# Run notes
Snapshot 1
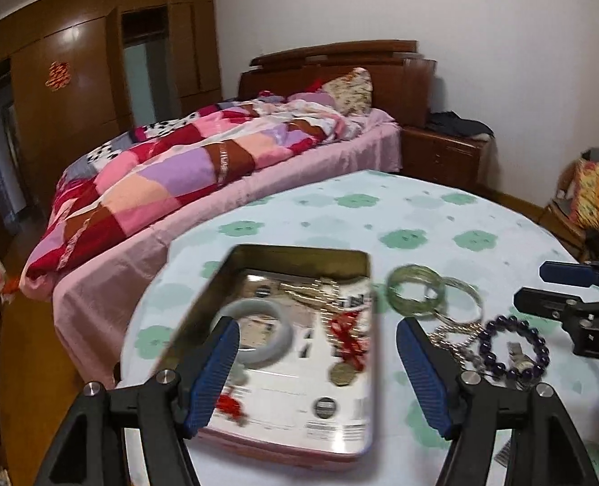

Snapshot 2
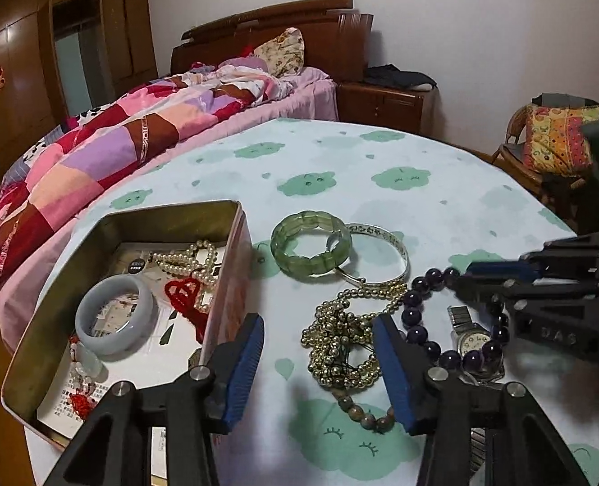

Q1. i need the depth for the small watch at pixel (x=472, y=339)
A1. 14.4 cm

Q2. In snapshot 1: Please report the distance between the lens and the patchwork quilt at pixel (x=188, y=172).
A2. 86.5 cm

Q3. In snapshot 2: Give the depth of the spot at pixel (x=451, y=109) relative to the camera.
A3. 146.7 cm

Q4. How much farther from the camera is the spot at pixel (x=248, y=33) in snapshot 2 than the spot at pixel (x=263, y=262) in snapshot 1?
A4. 134.9 cm

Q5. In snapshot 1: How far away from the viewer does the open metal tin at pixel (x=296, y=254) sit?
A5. 29.2 cm

